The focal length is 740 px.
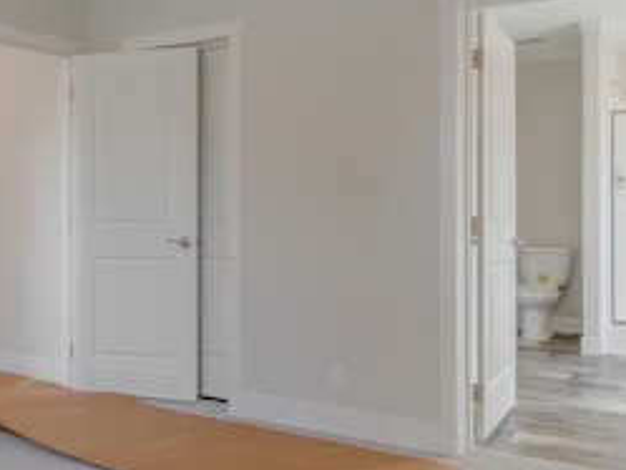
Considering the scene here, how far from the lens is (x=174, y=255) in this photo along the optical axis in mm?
4353

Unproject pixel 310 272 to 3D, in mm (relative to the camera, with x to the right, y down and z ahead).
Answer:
(-28, 192, 3888)

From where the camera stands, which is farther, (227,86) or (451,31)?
(227,86)

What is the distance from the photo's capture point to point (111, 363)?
14.9 ft

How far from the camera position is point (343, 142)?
12.4 feet

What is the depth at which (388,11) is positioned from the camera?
3.63 metres

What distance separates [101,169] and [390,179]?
189 centimetres

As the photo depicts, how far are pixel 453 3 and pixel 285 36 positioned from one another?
921 mm

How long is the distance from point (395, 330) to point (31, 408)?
2083 mm

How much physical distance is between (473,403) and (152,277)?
6.44 feet

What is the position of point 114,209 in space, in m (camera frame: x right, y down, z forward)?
(-1.24, -0.16, 4.48)

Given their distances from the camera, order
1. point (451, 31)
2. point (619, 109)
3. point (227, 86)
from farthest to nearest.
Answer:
point (619, 109) → point (227, 86) → point (451, 31)

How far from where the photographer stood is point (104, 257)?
177 inches

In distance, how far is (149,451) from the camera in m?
3.47

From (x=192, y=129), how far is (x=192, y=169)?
0.24m

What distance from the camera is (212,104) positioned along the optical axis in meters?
4.47

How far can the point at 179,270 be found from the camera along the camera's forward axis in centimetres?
435

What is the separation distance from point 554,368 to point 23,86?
4.23 metres

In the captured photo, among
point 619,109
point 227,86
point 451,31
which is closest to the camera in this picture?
point 451,31

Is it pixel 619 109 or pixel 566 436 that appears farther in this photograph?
pixel 619 109

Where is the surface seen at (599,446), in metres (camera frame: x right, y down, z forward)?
(1.36, 1.01, 3.73)

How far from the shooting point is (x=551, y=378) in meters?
5.20

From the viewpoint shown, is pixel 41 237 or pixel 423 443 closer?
pixel 423 443
